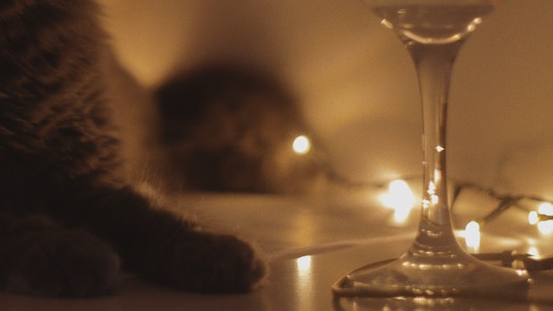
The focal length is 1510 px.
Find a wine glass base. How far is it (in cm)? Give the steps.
Pixel: (435, 280)
Edges: (338, 281), (531, 281)
Apparent size = 531 - 338 = 193 px
Actual size ~ 7.5 cm
Depth = focal length * actual size / apparent size = 1510 * 7.5 / 193 = 58.7 cm
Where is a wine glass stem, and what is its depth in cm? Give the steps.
Pixel: (434, 150)
Edges: (433, 45), (434, 260)
Apparent size = sqrt((434 - 433)**2 + (260 - 45)**2) = 215 px
Actual size ~ 8.4 cm
Depth = focal length * actual size / apparent size = 1510 * 8.4 / 215 = 59.0 cm
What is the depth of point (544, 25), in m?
0.803
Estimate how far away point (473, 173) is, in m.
0.850
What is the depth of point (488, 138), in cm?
83.8
